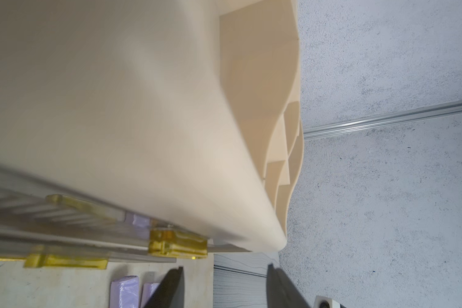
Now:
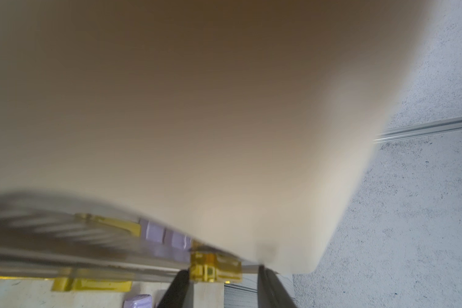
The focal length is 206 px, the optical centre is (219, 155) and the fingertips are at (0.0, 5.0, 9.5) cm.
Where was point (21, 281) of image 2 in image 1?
[4, 263]
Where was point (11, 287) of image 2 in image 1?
out of view
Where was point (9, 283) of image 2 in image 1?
out of view
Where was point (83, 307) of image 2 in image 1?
[69, 287]
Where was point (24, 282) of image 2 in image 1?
[7, 264]
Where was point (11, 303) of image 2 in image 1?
out of view
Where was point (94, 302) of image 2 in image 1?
[81, 282]
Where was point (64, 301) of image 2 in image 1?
[49, 282]
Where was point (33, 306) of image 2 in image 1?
[18, 287]
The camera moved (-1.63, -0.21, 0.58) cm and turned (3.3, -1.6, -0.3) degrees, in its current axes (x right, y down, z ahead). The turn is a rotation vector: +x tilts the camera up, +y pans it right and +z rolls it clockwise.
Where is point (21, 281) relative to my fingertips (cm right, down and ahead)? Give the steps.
Match in image 1: (4, 263)
Lens distortion: small
Without the rotation = (4, 263) rotated by (-3.3, 1.6, 0.3) degrees = (9, 274)
Parallax in x = 9 - 21 = -12 px
Pixels from centre = 9 - 219 = -210 px
Depth = (focal length * move right - pixels from centre * move ahead) / parallax = (206 * (-1.63) - (-210) * 0.58) / (-12) = (-335.78 - (-121.8)) / (-12) = -213.98 / (-12) = 17.8 cm
Right of the camera ≈ -17.2 cm
Down from the camera ≈ 10.1 cm
From the fingertips = (right, down, depth) - fingertips = (-17.2, 10.1, 17.8) - (0.0, 5.0, 9.5) = (-17.2, 5.1, 8.3) cm
Between the fingers? no
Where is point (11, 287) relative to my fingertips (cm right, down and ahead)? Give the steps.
Match in image 1: out of view, so can't triangulate
Estimated depth ≈ 18.0 cm
Right of the camera ≈ -18.3 cm
Down from the camera ≈ 10.7 cm
From the fingertips = (right, down, depth) - fingertips = (-18.3, 10.7, 18.0) - (0.0, 5.0, 9.5) = (-18.3, 5.7, 8.5) cm
Between the fingers? no
